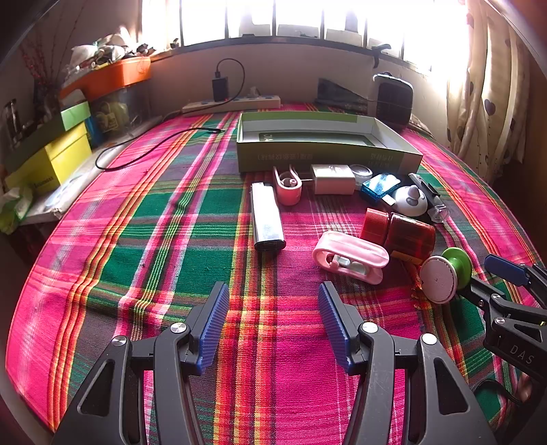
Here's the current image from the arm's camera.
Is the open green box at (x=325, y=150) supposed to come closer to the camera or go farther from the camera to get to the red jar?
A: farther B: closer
B: closer
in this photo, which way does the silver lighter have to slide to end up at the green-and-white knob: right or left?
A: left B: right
B: right
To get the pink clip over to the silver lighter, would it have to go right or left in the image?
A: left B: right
A: left
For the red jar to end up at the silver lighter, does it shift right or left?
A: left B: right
A: left
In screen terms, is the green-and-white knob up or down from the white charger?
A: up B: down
B: down
